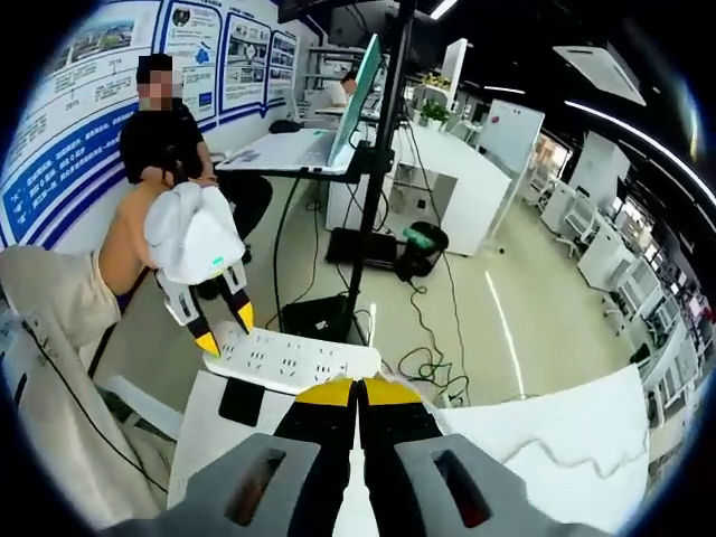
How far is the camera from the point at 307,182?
234.4 centimetres

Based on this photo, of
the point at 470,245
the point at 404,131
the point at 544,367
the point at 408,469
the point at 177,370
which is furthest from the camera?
the point at 470,245

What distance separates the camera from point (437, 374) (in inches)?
40.75

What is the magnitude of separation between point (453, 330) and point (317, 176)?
1175 mm

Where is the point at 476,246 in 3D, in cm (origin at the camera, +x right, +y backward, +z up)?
(93.9, -169.4, 20.1)

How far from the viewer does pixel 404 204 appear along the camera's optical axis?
6.935 feet

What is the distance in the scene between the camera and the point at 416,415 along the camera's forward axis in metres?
0.07

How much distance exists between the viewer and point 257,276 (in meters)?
1.34

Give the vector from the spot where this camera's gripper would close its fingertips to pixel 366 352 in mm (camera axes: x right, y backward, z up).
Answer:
(0, -162, -48)

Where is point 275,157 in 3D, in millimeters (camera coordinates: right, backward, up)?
(-162, -408, 228)

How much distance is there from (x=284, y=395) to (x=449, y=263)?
165.4 cm

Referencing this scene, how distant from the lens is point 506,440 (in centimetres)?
21.4

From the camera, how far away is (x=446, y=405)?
83.6 centimetres

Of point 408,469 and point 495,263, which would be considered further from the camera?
point 495,263

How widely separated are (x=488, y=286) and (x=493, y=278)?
0.503 feet

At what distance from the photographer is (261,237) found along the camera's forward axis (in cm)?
161.3

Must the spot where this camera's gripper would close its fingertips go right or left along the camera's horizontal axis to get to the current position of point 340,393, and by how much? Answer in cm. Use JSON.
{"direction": "left", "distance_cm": 1.8}

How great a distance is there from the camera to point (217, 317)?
1105 millimetres

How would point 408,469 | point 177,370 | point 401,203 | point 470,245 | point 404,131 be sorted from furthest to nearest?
point 401,203 > point 470,245 > point 404,131 > point 177,370 > point 408,469

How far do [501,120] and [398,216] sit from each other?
1446mm

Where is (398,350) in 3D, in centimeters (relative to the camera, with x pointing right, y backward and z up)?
(20.6, -111.5, -39.1)

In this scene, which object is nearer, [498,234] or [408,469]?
[408,469]

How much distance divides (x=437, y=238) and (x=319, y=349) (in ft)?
4.25

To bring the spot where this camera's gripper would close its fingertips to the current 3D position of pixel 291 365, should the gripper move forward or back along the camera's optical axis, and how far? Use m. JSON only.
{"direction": "forward", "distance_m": 0.131}

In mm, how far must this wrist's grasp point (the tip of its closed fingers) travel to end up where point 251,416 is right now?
191

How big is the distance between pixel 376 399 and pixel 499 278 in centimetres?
195.0

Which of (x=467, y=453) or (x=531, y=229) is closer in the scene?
(x=467, y=453)
